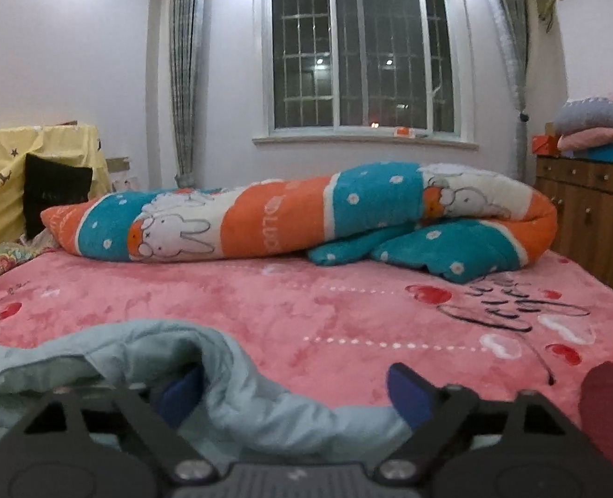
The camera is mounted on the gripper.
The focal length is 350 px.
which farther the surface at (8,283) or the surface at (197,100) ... surface at (197,100)
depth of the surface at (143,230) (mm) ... 780
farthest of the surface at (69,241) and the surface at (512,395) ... surface at (69,241)
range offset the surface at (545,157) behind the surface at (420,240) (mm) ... 895
